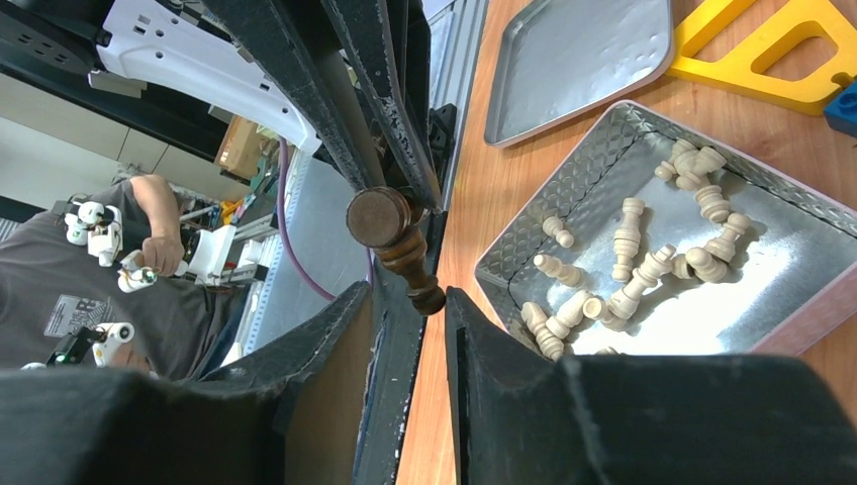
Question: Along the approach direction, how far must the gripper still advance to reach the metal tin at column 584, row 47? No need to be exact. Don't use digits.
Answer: thirty-one centimetres

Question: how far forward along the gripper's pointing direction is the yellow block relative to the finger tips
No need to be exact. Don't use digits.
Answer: seventeen centimetres

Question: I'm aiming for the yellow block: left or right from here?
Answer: right

